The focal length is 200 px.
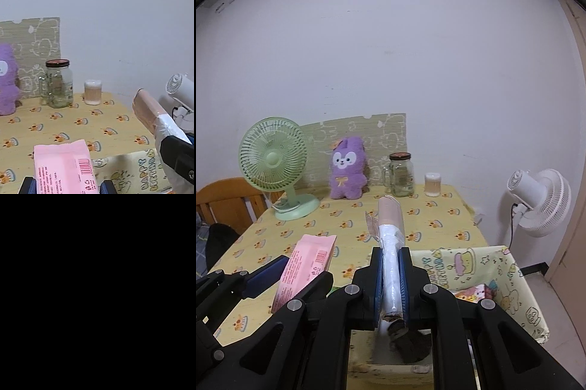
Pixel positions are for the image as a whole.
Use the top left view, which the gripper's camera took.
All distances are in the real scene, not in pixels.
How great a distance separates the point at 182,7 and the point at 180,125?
1.747ft

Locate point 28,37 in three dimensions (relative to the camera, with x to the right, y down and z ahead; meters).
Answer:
(-0.223, -0.209, 0.630)

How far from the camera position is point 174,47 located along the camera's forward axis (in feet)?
2.805

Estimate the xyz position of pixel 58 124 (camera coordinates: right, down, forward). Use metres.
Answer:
(-0.102, 0.072, 0.515)

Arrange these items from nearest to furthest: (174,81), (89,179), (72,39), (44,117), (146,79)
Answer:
(89,179)
(44,117)
(72,39)
(174,81)
(146,79)

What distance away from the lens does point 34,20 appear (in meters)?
0.619

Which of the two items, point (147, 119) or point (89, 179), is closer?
point (89, 179)

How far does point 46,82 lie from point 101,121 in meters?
0.208

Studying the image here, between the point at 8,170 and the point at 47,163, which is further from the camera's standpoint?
the point at 8,170

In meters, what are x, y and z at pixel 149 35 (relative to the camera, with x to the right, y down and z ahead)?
(0.224, -0.258, 0.793)

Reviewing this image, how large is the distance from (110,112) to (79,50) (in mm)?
262

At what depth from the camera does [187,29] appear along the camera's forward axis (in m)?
0.852

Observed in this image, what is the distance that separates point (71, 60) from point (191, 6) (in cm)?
64.4

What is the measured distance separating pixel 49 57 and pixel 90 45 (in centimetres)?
15.7

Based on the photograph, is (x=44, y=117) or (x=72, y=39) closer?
(x=44, y=117)

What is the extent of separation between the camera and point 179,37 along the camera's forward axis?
85.0cm

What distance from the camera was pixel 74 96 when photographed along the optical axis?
0.713m

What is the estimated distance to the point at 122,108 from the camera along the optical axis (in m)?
0.630

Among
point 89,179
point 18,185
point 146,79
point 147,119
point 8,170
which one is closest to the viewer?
point 89,179

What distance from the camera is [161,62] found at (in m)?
0.855

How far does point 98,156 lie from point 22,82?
419 millimetres

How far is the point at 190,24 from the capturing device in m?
0.848

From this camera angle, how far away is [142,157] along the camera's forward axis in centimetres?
24.5
